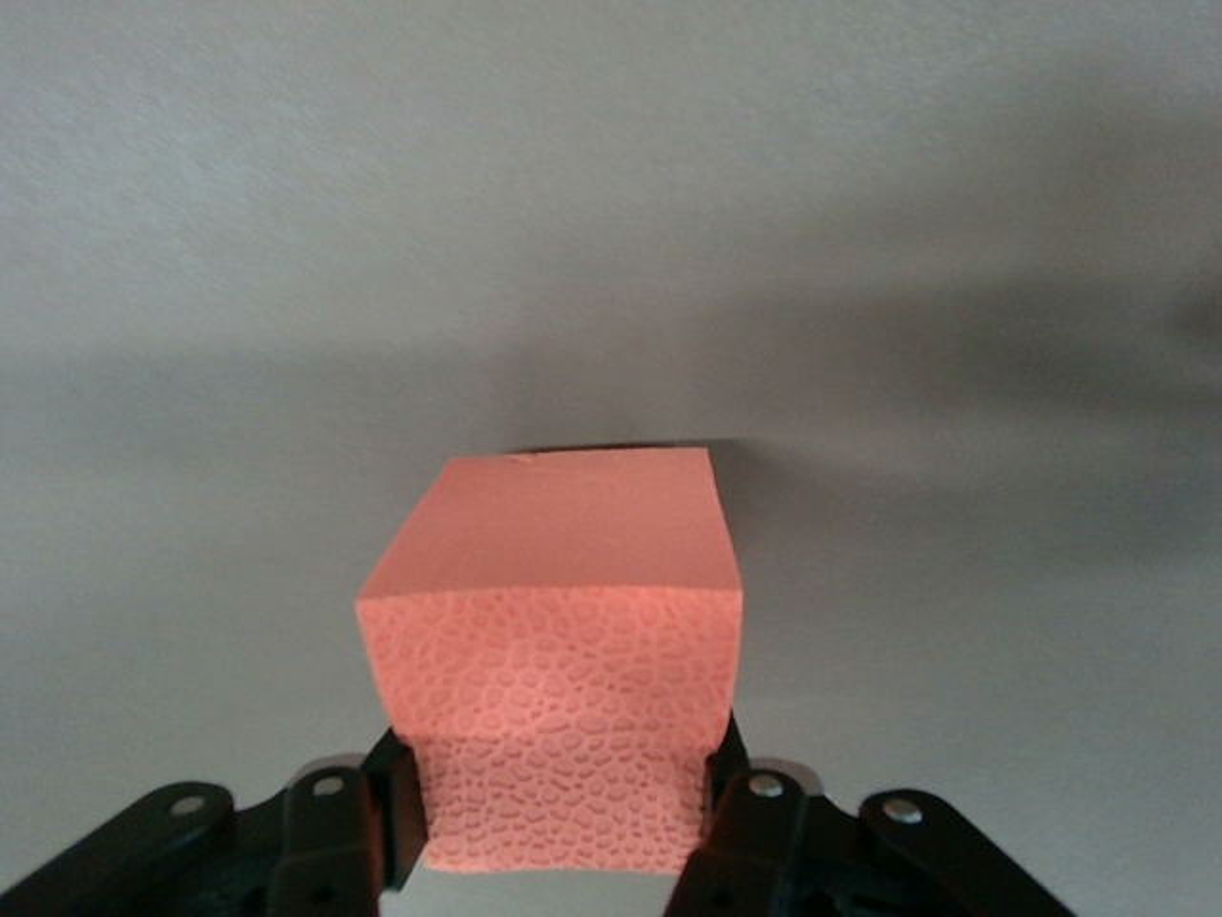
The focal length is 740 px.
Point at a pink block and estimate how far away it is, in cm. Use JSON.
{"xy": [548, 612], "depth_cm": 11.3}
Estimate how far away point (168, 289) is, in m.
0.18
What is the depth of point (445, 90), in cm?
16.4
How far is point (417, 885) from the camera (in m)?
0.23
